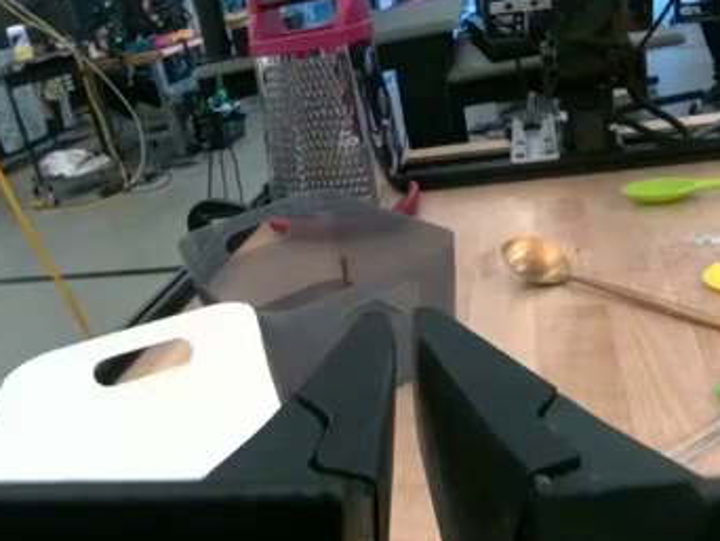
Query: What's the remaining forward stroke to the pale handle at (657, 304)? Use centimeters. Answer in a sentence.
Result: The approach depth from the fingertips to the pale handle at (657, 304) is about 30.3 centimeters.
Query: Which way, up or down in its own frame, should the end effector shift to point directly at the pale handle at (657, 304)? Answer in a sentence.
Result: To aim directly at the pale handle at (657, 304), the end effector must shift, in its own frame, down.
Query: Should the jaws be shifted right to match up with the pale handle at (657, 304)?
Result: Yes
